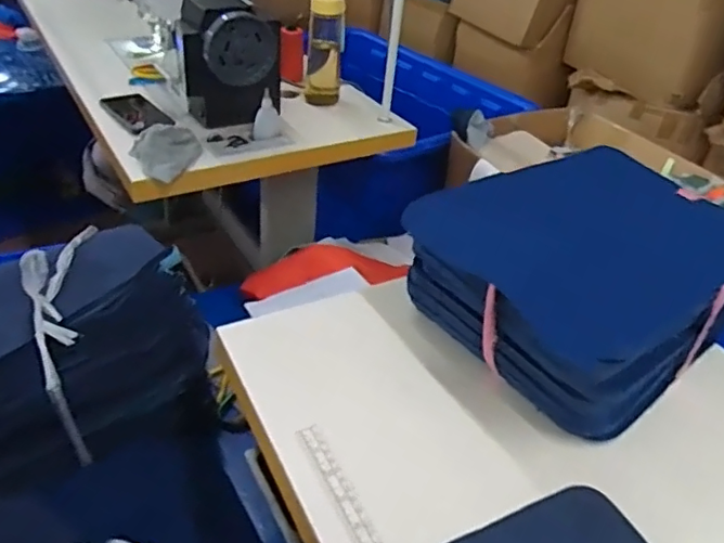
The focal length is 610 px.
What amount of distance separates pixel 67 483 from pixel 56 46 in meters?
0.946

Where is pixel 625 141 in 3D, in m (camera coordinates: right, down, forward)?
(0.668, -0.329, 1.473)

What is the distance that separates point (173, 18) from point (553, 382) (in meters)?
0.864

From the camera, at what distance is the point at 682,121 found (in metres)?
2.232

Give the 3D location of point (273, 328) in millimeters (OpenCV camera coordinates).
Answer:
(-92, 58, 652)

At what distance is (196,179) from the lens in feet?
3.169

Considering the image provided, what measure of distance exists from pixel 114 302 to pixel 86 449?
16.0cm

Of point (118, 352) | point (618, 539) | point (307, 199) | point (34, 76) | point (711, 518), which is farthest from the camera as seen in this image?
point (34, 76)

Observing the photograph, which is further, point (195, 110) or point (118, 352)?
point (195, 110)

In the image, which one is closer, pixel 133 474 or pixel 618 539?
pixel 618 539

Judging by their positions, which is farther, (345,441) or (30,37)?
(30,37)

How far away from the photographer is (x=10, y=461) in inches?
25.72

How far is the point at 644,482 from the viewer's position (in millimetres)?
571

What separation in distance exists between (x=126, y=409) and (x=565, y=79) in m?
2.509

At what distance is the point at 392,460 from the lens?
0.574 metres

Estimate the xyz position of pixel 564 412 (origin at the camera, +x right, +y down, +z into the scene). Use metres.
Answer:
(0.193, 0.132, 0.583)

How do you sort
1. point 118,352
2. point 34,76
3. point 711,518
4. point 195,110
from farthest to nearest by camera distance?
1. point 34,76
2. point 195,110
3. point 118,352
4. point 711,518

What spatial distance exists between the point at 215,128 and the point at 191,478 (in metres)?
0.583

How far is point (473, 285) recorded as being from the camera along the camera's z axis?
609 mm

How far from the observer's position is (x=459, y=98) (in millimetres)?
1945

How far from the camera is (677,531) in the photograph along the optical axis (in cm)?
54.0

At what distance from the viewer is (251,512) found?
0.764 metres

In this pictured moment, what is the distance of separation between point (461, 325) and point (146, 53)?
43.47 inches
